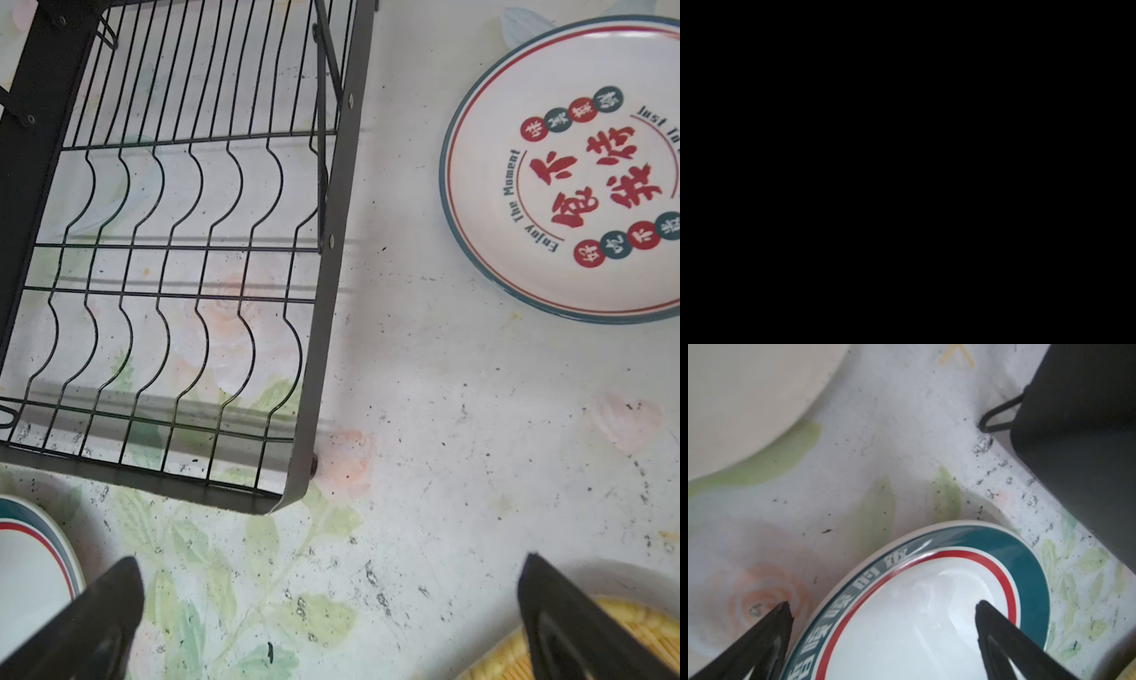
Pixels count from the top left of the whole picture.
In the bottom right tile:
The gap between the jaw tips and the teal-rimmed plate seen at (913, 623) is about five centimetres.
